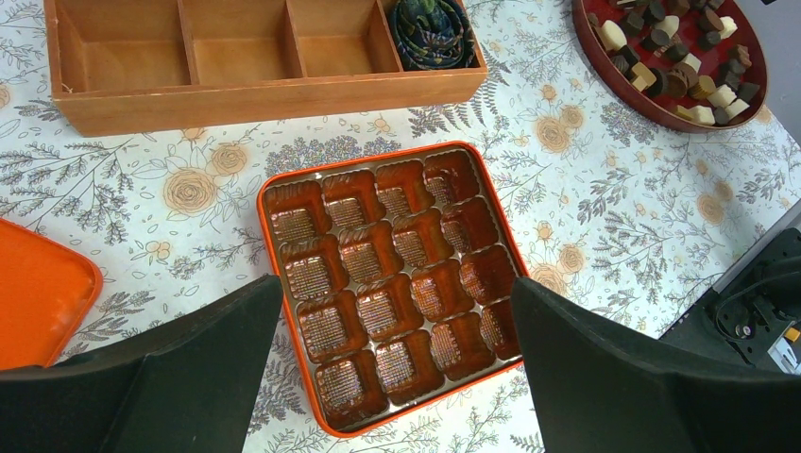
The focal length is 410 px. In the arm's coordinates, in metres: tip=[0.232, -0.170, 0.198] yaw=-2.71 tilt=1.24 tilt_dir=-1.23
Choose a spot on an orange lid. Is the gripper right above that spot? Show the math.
Orange lid: pixel (51, 280)
Spot straight below the gripper: (336, 334)
Gap right in the image ≈ -0.196 m
Gap up in the image ≈ 0.029 m
Image right, in the arm's axes = (cos(yaw), sin(yaw)) = (cos(-2.71), sin(-2.71)) = (-0.908, -0.418)
Image up, in the arm's axes = (-sin(yaw), cos(yaw)) = (0.418, -0.908)
Move = gap right × image right + gap up × image up = -0.196 × (-0.908, -0.418) + 0.029 × (0.418, -0.908) = (0.190, 0.056) m
New position = tip + move = (0.232, -0.170) + (0.190, 0.056) = (0.422, -0.114) m
Distance to move = √(0.190² + 0.056²) = 0.198 m
Lined up (within 0.02 m)? 0.198 ≥ 0.02, so no
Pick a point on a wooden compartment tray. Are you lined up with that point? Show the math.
Wooden compartment tray: pixel (165, 63)
Spot straight below the gripper: (336, 334)
Gap right in the image ≈ -0.161 m
Gap up in the image ≈ 0.221 m
Image right, in the arm's axes = (cos(yaw), sin(yaw)) = (cos(-2.71), sin(-2.71)) = (-0.908, -0.418)
Image up, in the arm's axes = (-sin(yaw), cos(yaw)) = (0.418, -0.908)
Move = gap right × image right + gap up × image up = -0.161 × (-0.908, -0.418) + 0.221 × (0.418, -0.908) = (0.239, -0.133) m
New position = tip + move = (0.232, -0.170) + (0.239, -0.133) = (0.471, -0.303) m
Distance to move = √(0.239² + (-0.133)²) = 0.274 m
Lined up (within 0.02 m)? 0.274 ≥ 0.02, so no
